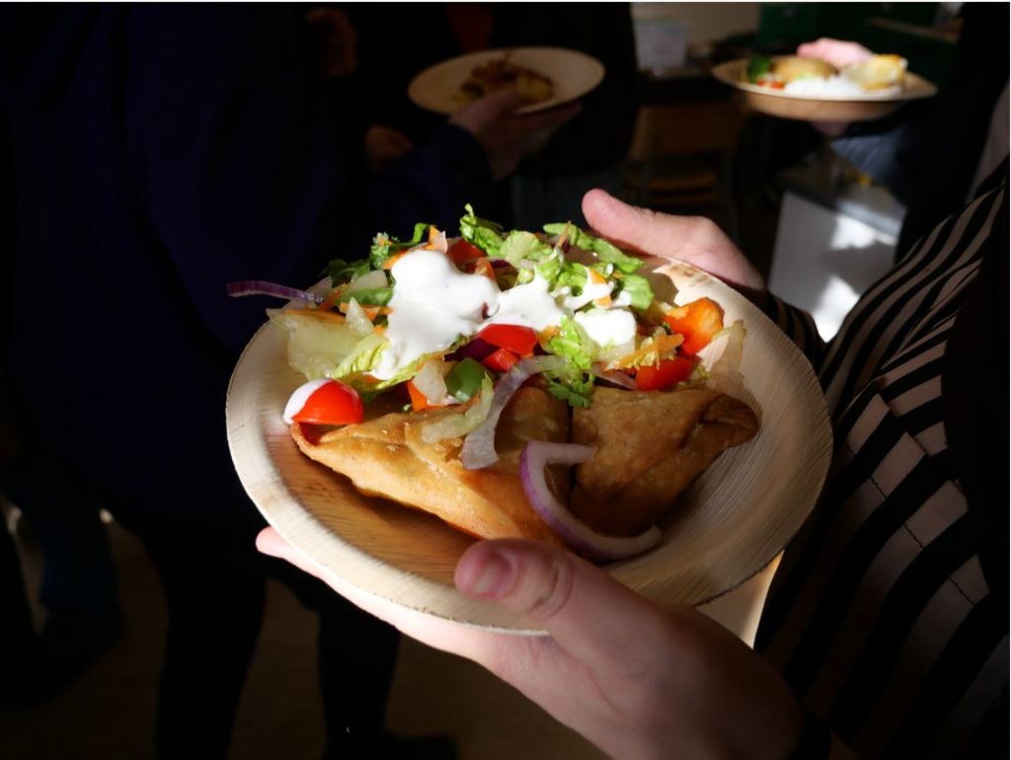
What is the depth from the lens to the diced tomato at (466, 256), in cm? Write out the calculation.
Edges: (456, 242), (475, 266)
True size across the view ≈ 1.6 cm
Size in pixels = √((475 - 456)² + (266 - 242)²) = 31 px
Focal length ≈ 800 px
Distance from the camera = focal length · true size / size in pixels = 800 · 1.6 / 31 = 41.3 cm
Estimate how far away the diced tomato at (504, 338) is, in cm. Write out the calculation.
Edges: (483, 328), (536, 346)
True size across the view ≈ 2.5 cm
Size in pixels = √((536 - 483)² + (346 - 328)²) = 56 px
Distance from the camera = focal length · true size / size in pixels = 800 · 2.5 / 56 = 35.7 cm
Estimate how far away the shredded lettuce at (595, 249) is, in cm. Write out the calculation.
Edges: (546, 224), (639, 269)
True size across the view ≈ 5.5 cm
Size in pixels = √((639 - 546)² + (269 - 224)²) = 103 px
Distance from the camera = focal length · true size / size in pixels = 800 · 5.5 / 103 = 42.7 cm
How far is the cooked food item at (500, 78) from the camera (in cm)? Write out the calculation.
Edges: (461, 84), (553, 93)
True size across the view ≈ 8.8 cm
Size in pixels = √((553 - 461)² + (93 - 84)²) = 92 px
Distance from the camera = focal length · true size / size in pixels = 800 · 8.8 / 92 = 76.5 cm
